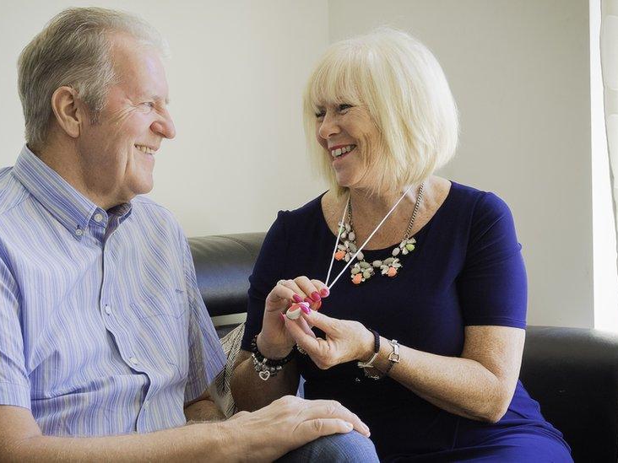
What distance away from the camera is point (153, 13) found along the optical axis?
8.66 feet

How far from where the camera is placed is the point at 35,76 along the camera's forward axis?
144 centimetres

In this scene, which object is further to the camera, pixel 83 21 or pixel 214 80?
pixel 214 80

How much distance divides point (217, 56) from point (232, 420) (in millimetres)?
1884

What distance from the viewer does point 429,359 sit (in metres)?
1.50

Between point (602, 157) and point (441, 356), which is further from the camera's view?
point (602, 157)

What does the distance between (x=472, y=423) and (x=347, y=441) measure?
51cm

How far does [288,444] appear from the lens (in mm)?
1180

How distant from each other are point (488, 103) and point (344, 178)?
108 centimetres

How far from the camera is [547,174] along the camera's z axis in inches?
94.9

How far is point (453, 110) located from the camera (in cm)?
178

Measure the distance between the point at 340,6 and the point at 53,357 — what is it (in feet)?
7.37

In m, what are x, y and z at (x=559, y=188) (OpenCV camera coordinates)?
(0.73, -0.13, 2.38)

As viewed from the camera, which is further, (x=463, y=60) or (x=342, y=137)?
(x=463, y=60)

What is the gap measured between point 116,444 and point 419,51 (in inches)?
40.8

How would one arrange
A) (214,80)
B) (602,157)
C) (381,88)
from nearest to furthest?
(381,88) < (602,157) < (214,80)

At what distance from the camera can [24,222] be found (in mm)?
1339

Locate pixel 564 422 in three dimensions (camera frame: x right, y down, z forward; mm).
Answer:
(604, 452, 1917)

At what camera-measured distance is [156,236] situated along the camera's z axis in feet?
5.35

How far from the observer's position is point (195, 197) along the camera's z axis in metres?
2.79

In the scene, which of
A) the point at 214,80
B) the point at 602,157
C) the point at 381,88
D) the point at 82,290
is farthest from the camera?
the point at 214,80

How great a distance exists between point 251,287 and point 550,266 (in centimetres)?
106

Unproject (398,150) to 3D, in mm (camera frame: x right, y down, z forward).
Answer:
(186, -168, 1659)
